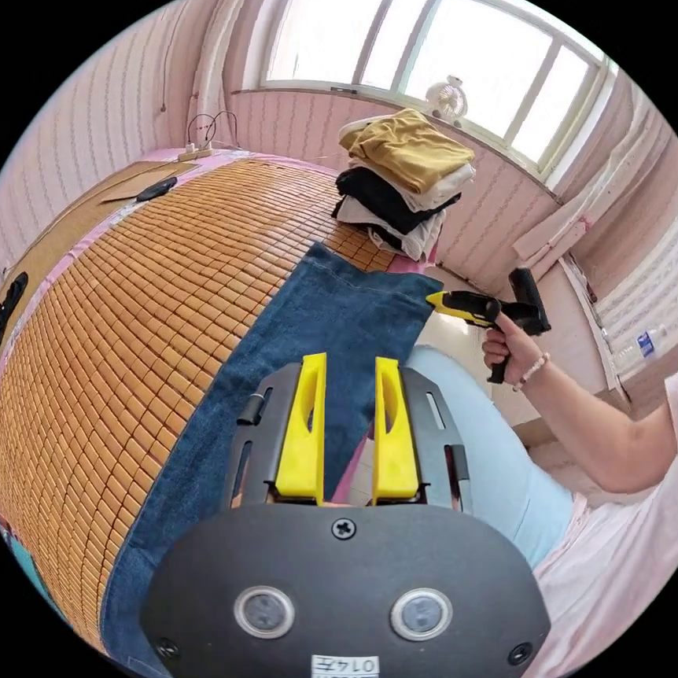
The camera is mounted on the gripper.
Please tell me whether the spot at (497, 222) or the spot at (237, 171) is farther from the camera. Answer: The spot at (497, 222).
Measure how far the spot at (237, 171) and the spot at (497, 222) are from each other. (in cm) Answer: 167.3cm.
Say which is more distant from the camera: the spot at (502, 211) or the spot at (457, 251). Answer: The spot at (457, 251).
When you look at this picture and think about how far things are from the camera, which would you say is nearer, the spot at (178, 204) or the spot at (183, 242)? Answer: The spot at (183, 242).
how far away is the spot at (371, 211) from the camera in this shot
(in cm) Answer: 58.6cm.
